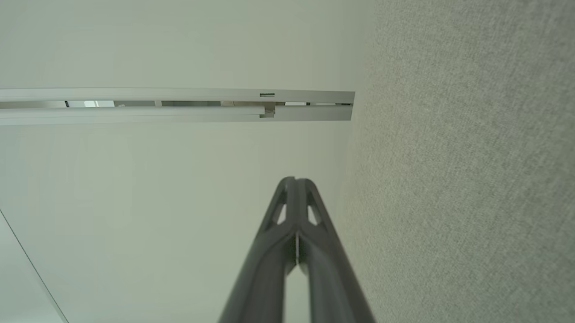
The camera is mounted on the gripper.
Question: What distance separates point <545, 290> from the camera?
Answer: That's 133 mm.

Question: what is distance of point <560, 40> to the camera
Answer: 124 mm.

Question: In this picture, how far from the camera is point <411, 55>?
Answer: Maybe 250 mm.

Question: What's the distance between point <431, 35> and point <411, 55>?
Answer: Close to 30 mm.

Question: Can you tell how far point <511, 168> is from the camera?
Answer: The camera is 150 mm from point <511, 168>.

